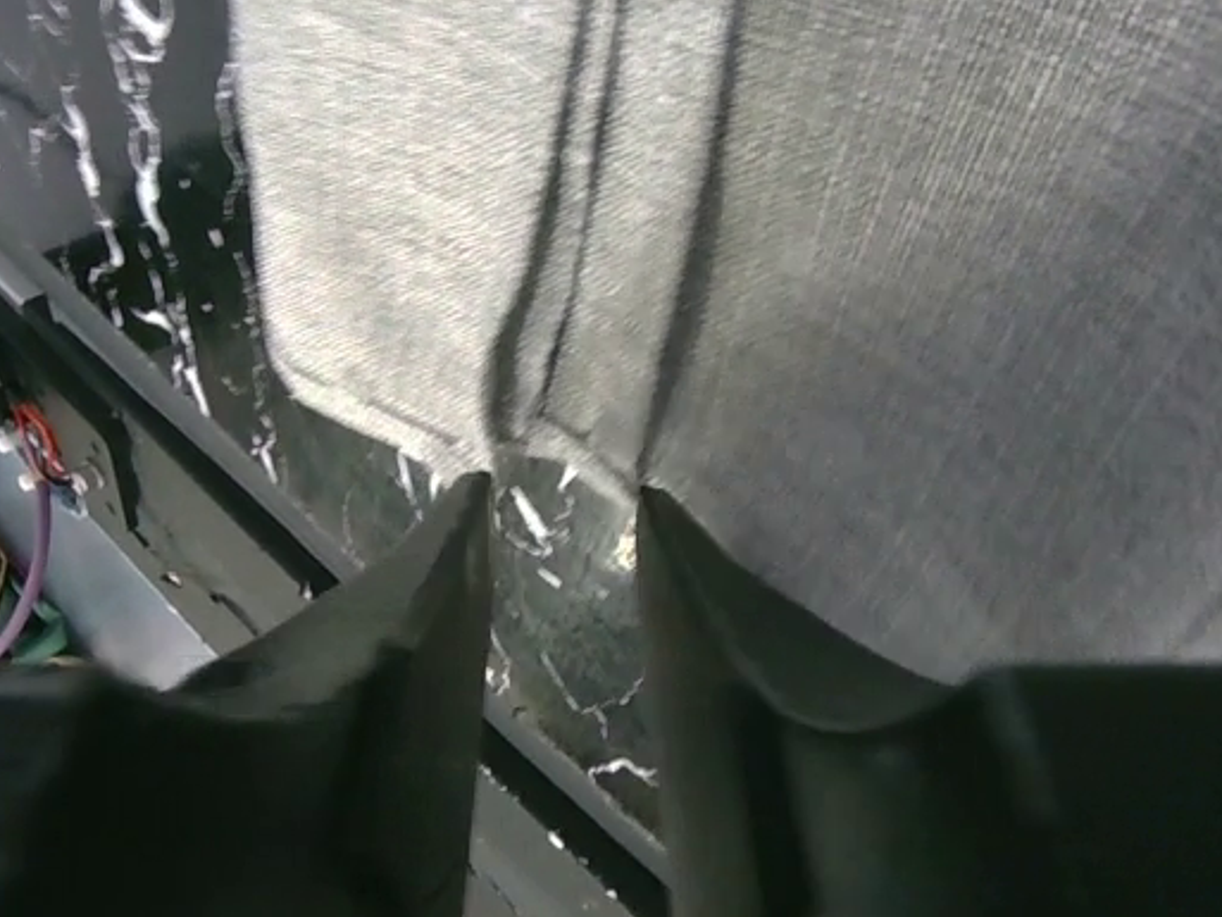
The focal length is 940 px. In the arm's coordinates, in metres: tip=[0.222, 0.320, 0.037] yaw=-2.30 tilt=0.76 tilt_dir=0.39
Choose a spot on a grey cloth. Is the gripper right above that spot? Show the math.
Grey cloth: pixel (830, 167)
Going straight down, the gripper lands at: (639, 440)
Gap right in the picture ≈ 0.029 m
Gap up in the picture ≈ 0.056 m
Picture right, in the arm's axes = (cos(yaw), sin(yaw)) = (cos(-2.30), sin(-2.30)) = (-0.666, -0.746)
Picture up, in the arm's axes = (-sin(yaw), cos(yaw)) = (0.746, -0.666)
Move = gap right * picture right + gap up * picture up = 0.029 * (-0.666, -0.746) + 0.056 * (0.746, -0.666) = (0.022, -0.059) m
Target = tip + move = (0.222, 0.320) + (0.022, -0.059) = (0.244, 0.261) m
Distance to move = sqrt(0.022^2 + (-0.059)^2) = 0.063 m
Lined up (within 0.02 m)? 0.063 >= 0.02, so no
